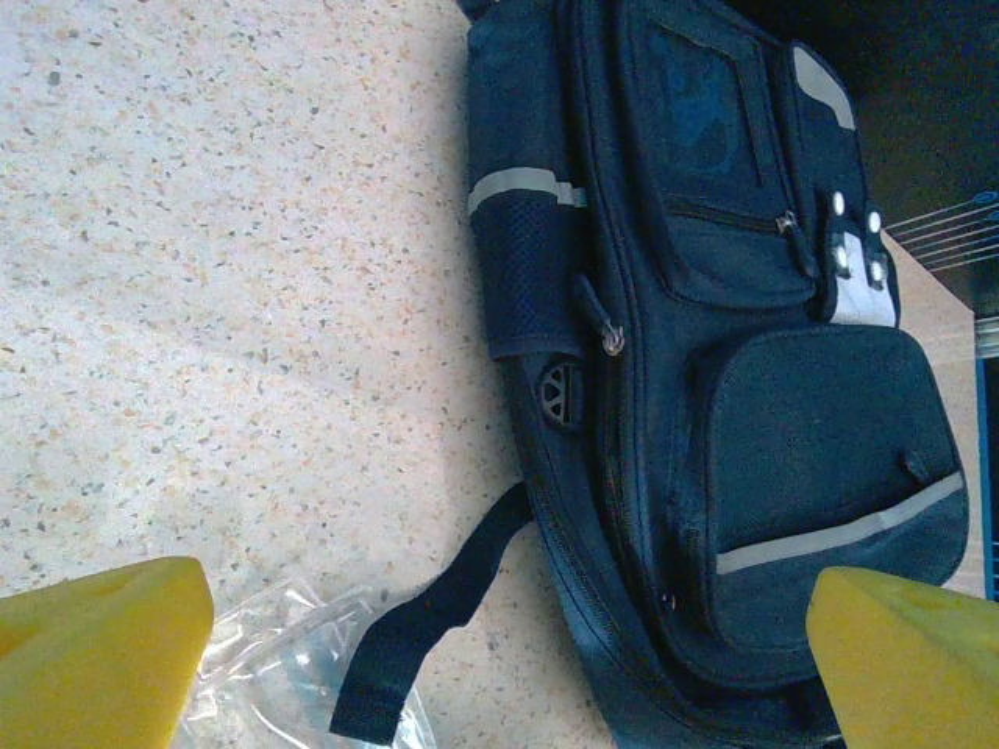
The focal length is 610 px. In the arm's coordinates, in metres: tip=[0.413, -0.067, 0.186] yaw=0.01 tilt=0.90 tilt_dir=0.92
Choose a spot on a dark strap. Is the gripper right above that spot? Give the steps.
Dark strap: at (439, 626)
Going straight down, the gripper lands at: (231, 532)
Gap right in the image ≈ 0.091 m
Gap up in the image ≈ -0.044 m
Image right, in the arm's axes = (cos(yaw), sin(yaw)) = (cos(0.01), sin(0.01)) = (1.000, 0.010)
Image up, in the arm's axes = (-sin(yaw), cos(yaw)) = (-0.010, 1.000)
Move = gap right * image right + gap up * image up = 0.091 * (1.000, 0.010) + (-0.044) * (-0.010, 1.000) = (0.091, -0.043) m
Goal = tip + move = (0.413, -0.067) + (0.091, -0.043) = (0.504, -0.110) m
Distance to move = sqrt(0.091^2 + (-0.043)^2) = 0.101 m
Lined up (within 0.02 m)? 0.101 >= 0.02, so no
